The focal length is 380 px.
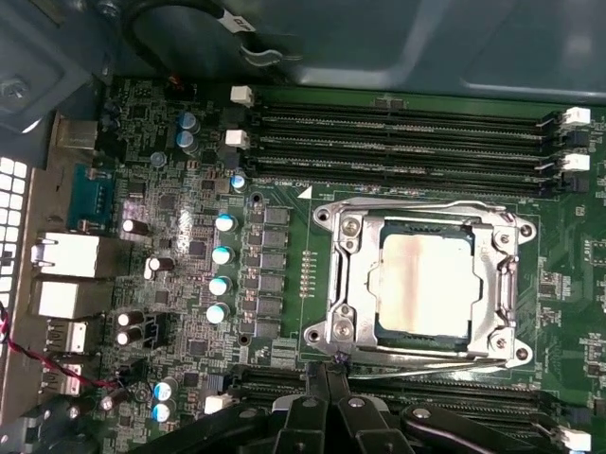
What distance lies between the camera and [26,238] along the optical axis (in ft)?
0.479

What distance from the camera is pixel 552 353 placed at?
0.170 meters

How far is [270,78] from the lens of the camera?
18.2 centimetres

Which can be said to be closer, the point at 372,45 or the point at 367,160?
the point at 372,45

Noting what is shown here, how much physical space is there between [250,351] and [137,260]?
0.227 feet

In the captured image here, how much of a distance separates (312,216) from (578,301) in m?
0.129

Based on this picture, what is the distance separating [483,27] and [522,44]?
20mm

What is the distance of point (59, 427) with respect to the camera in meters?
0.163

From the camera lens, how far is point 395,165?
0.584ft

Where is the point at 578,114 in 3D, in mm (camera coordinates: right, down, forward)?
(119, -51, 160)

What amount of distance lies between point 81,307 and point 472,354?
0.554 ft

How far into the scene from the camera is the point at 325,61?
169 millimetres

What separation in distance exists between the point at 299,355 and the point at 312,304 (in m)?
0.024

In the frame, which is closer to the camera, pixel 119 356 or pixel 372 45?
pixel 372 45

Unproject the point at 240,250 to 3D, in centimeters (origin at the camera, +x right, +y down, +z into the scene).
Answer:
(-2.9, 0.9, 17.8)

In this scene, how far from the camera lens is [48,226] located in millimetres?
157

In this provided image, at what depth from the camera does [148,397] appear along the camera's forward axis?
0.571ft

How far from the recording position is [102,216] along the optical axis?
17.8cm

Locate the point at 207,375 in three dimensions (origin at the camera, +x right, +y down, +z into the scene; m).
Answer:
(-0.039, 0.060, 0.157)

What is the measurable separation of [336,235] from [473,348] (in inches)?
3.10

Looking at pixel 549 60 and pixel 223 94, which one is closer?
pixel 549 60
